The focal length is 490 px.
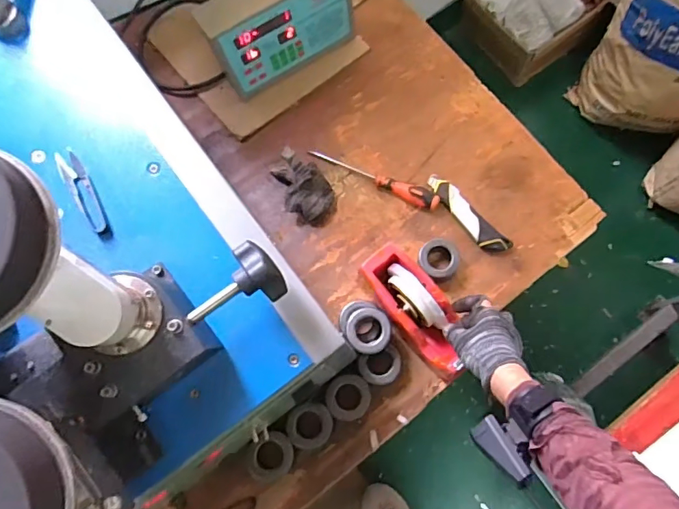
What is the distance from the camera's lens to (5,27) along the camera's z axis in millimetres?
572

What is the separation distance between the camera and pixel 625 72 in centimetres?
120.0

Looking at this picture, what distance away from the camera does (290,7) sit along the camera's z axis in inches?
28.19

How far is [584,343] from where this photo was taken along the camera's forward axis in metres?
1.262

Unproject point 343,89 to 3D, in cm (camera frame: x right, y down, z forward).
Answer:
(1.1, -27.7, 81.7)

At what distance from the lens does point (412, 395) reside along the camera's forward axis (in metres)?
0.682

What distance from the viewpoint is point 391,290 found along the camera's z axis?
25.46 inches

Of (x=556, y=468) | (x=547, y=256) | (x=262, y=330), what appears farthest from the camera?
(x=547, y=256)

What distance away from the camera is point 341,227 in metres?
0.760

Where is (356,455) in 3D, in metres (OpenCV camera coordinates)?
(0.027, 0.278, 0.670)

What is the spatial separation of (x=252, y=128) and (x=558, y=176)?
1.647 feet

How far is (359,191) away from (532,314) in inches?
30.38

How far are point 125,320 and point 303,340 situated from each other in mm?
179

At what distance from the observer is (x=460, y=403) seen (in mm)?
1250

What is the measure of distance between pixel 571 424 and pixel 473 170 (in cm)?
44.4

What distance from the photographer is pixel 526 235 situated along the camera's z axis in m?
0.723

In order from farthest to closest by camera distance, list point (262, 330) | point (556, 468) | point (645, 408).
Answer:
point (645, 408)
point (262, 330)
point (556, 468)

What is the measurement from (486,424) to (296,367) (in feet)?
0.677

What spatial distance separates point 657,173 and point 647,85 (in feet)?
0.914

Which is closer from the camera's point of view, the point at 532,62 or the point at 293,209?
the point at 293,209

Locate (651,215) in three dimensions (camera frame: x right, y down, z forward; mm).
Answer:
(923, -114, 1333)

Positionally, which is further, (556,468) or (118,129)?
(118,129)

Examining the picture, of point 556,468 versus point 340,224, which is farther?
point 340,224
